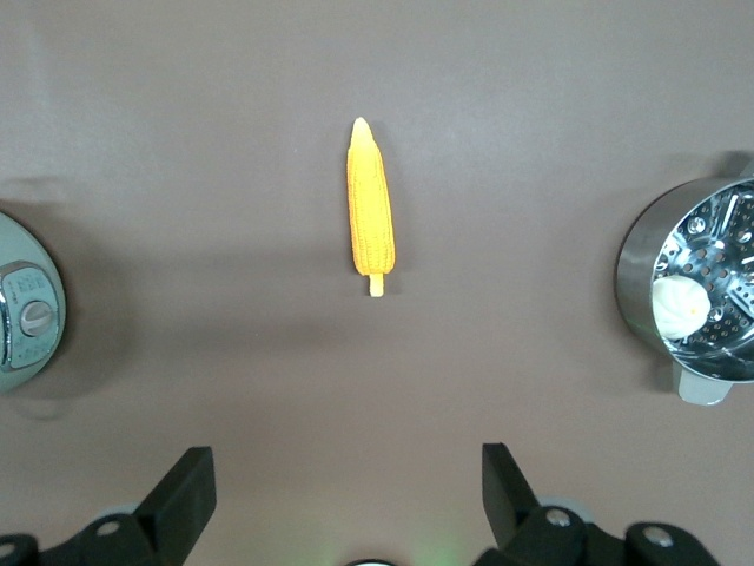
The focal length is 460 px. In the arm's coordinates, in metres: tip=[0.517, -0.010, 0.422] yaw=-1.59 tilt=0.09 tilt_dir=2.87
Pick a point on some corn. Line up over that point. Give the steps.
Corn: at (372, 242)
Where the gripper would land: (375, 269)
Offset right in the picture ~ -0.003 m
Offset up in the picture ~ 0.032 m
Picture right, in the arm's axes = (cos(yaw), sin(yaw)) = (cos(-1.59), sin(-1.59)) = (-0.019, -1.000)
Picture up, in the arm's axes = (-sin(yaw), cos(yaw)) = (1.000, -0.019)
Move = offset right * picture right + offset up * picture up = -0.003 * (-0.019, -1.000) + 0.032 * (1.000, -0.019) = (0.032, 0.002) m
Goal = tip + move = (0.517, -0.010) + (0.032, 0.002) = (0.549, -0.008) m
Distance to move = sqrt(0.032**2 + 0.002**2) = 0.032 m
Lined up to begin with (within 0.02 m)? 0.032 >= 0.02, so no
